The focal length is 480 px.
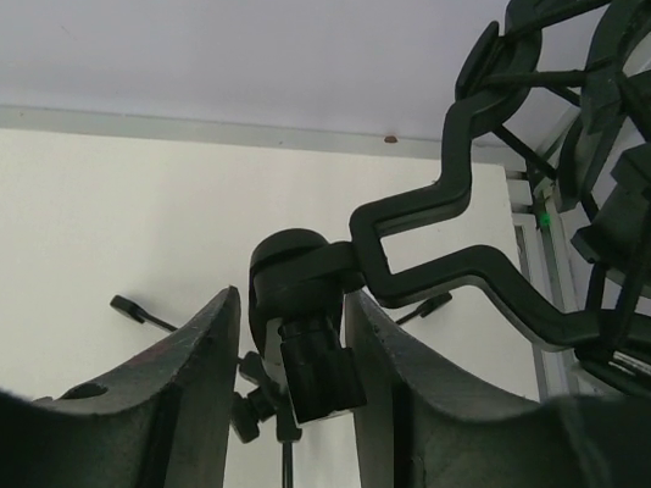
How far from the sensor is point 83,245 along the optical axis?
292mm

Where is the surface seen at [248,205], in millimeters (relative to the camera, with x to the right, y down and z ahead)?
(-52, -26, 315)

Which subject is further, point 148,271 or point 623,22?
point 148,271

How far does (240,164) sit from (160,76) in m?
0.084

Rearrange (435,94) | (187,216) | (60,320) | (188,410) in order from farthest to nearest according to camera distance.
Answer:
(435,94) > (187,216) > (60,320) > (188,410)

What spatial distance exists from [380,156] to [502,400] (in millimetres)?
289

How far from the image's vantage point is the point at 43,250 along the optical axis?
0.946 ft

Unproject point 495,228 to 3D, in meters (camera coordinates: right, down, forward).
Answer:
(0.113, -0.010, 0.323)

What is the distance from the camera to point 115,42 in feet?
0.981

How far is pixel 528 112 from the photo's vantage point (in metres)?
0.342

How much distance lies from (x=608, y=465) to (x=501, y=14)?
29.4 cm

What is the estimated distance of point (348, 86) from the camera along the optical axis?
0.328m

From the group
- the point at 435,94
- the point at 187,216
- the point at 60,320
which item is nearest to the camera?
the point at 60,320

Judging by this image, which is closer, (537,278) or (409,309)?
(409,309)

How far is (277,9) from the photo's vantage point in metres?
0.274

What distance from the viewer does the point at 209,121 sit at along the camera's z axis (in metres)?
0.361

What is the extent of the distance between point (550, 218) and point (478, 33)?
0.142 metres

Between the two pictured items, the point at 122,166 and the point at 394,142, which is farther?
the point at 394,142

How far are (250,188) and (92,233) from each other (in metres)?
0.105

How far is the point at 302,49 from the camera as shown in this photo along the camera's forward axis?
30.1cm

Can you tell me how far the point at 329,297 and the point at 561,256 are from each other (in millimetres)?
273

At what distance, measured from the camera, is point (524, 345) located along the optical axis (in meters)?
0.290

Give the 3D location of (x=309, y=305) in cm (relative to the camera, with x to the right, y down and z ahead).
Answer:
(-0.4, 1.4, 11.0)
